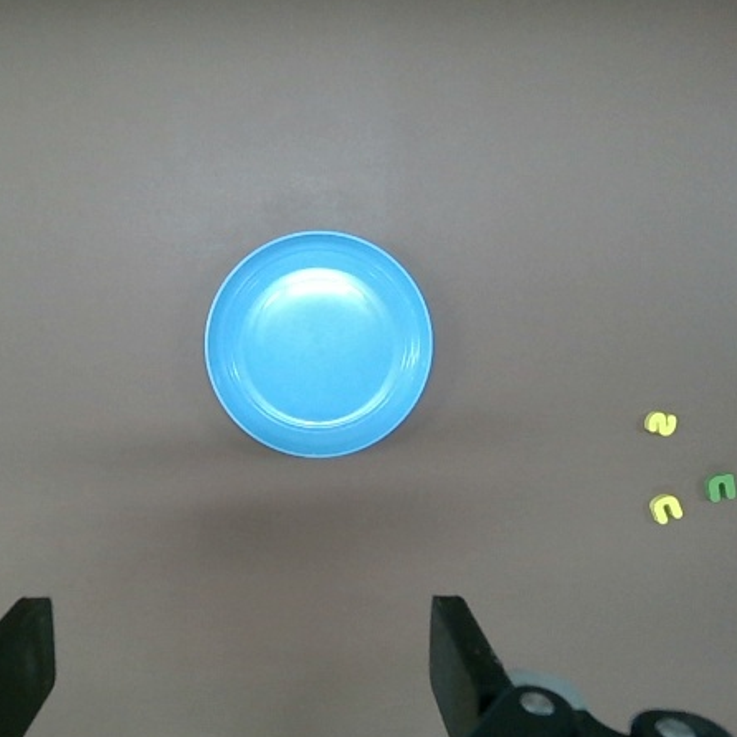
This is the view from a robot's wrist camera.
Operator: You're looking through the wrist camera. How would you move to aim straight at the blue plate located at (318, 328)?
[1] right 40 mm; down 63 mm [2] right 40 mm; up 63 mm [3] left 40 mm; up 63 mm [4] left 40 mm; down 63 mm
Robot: 2
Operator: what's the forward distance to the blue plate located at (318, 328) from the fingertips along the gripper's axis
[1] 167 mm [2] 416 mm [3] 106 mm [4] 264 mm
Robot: 2
